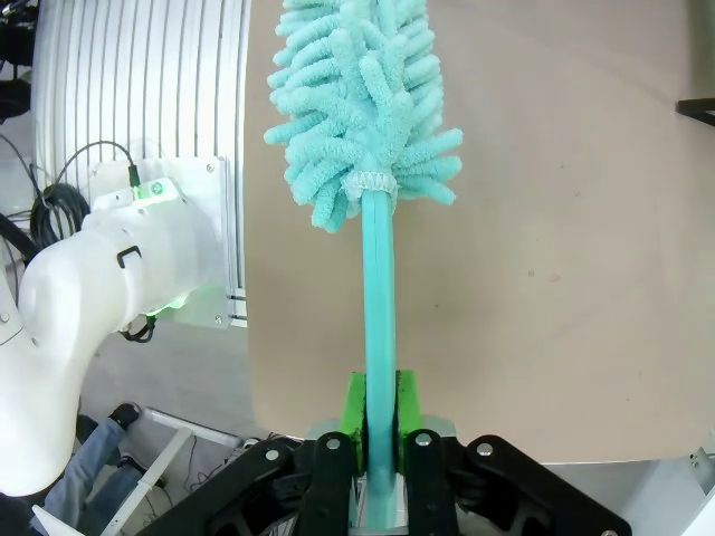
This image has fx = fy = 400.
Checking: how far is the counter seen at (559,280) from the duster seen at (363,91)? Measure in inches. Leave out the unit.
11.3

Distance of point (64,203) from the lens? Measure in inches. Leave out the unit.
20.8

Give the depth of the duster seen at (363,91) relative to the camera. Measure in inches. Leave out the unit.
4.9

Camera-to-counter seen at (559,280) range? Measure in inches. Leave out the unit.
13.2

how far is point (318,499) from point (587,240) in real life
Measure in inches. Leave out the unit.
13.0

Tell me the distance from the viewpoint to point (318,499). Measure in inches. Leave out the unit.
3.2

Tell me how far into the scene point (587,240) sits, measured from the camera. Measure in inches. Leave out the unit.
12.5

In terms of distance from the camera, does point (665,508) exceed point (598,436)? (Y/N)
Y

